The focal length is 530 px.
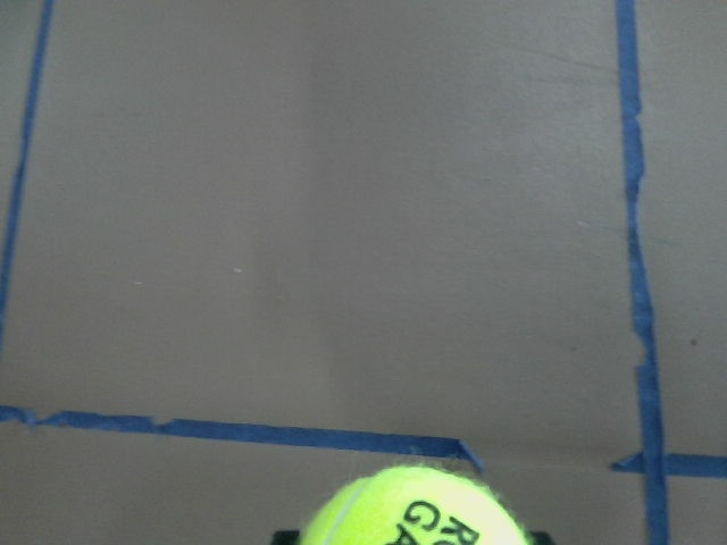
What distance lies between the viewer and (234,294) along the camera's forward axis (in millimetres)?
319

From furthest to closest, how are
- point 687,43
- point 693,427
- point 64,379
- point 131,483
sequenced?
point 64,379 → point 131,483 → point 687,43 → point 693,427

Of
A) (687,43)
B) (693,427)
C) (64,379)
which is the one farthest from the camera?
(64,379)

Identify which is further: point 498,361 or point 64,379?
point 64,379

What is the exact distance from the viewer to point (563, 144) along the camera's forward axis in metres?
0.29

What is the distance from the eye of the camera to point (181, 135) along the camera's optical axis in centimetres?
35.0

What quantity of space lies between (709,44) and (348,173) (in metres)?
0.21

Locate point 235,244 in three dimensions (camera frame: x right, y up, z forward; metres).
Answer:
(-0.080, 0.016, 0.325)

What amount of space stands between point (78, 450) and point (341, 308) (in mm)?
187

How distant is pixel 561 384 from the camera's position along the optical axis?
26.7cm

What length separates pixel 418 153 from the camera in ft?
1.01

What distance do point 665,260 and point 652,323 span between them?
1.29 inches

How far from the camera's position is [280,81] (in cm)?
34.0

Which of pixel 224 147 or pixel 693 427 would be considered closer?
pixel 693 427

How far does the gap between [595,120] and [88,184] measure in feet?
1.07

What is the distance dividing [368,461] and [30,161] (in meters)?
0.32

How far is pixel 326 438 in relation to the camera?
0.950ft

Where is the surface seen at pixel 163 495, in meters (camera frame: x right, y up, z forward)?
(-0.117, -0.131, 0.305)

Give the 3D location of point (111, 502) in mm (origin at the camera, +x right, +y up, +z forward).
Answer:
(-151, -138, 312)

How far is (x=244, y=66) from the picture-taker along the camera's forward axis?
1.141 feet

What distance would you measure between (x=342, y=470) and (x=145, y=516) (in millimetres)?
122

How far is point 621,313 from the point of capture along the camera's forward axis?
267 mm
